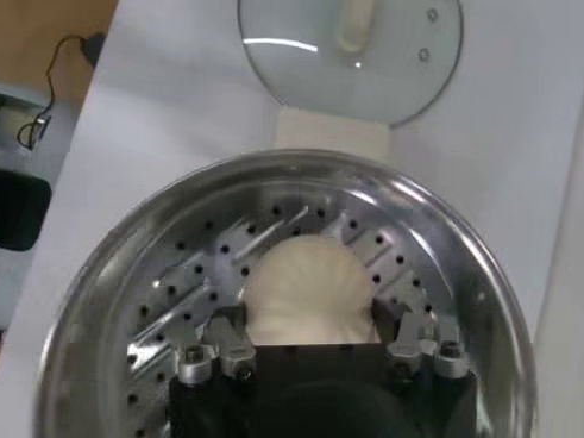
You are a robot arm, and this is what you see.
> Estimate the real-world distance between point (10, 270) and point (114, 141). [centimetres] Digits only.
69.4
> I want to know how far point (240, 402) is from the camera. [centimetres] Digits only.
13.4
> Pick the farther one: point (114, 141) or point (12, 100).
point (12, 100)
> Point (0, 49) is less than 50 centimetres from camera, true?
No
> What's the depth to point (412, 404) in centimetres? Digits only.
13.6
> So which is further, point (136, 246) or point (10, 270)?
point (10, 270)
